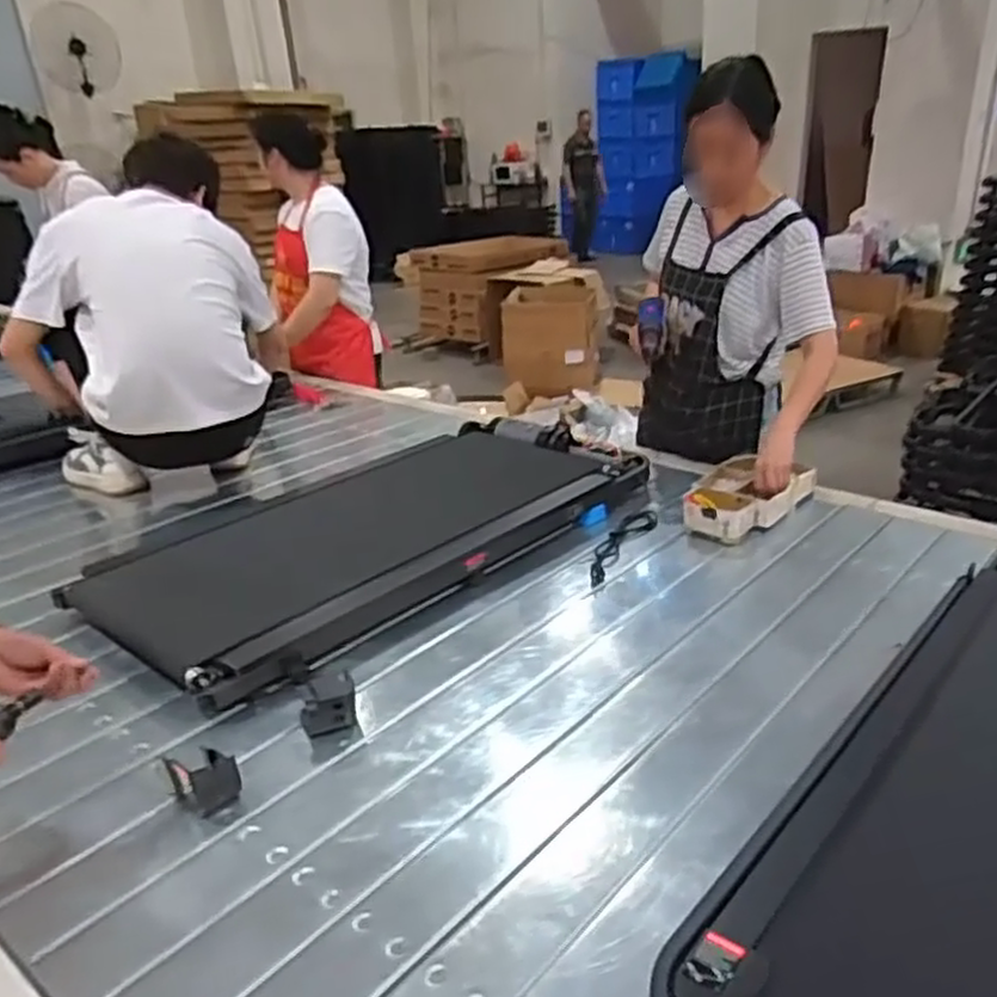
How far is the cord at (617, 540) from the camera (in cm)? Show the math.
Edges: (655, 510), (589, 581)
Actual size ≈ 18.7 cm
Apparent size = √((655 - 589)² + (581 - 510)²) = 97 px
Focal length ≈ 830 px
Distance = focal length × actual size / apparent size = 830 × 18.7 / 97 = 160.0 cm
